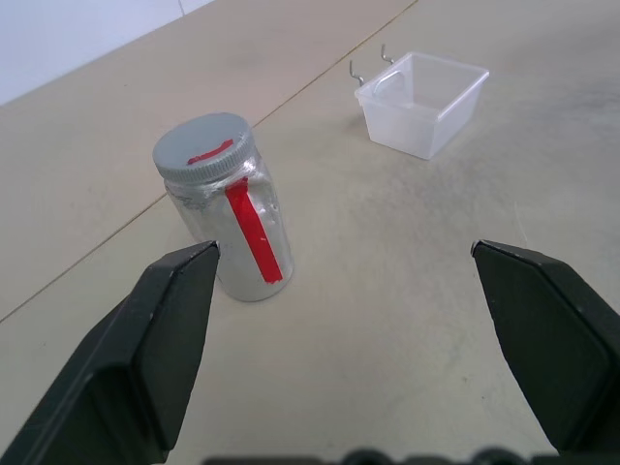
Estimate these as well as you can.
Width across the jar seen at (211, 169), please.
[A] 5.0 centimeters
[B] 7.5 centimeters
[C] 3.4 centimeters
A
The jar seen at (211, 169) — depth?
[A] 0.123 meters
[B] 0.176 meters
B
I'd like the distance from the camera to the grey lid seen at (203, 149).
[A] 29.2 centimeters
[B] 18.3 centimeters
B
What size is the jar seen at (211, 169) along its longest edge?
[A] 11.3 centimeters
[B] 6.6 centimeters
A
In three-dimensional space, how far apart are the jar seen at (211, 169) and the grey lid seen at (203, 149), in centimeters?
1.3 centimeters
